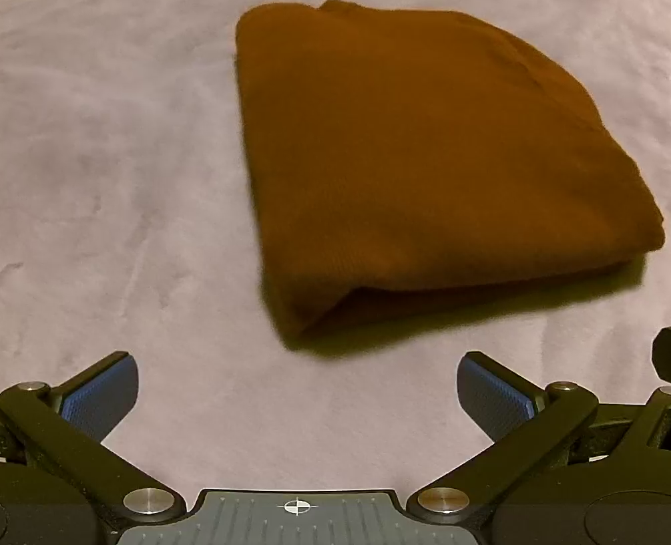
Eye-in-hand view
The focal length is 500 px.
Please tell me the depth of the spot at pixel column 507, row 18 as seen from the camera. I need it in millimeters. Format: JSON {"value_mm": 430}
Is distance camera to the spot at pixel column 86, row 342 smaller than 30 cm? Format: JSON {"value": true}
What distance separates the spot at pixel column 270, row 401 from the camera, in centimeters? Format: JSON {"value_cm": 23.4}
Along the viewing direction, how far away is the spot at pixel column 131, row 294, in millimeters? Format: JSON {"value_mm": 258}
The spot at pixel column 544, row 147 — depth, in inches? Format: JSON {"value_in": 10.4}
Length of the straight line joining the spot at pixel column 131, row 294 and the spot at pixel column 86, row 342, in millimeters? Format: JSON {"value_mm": 37}
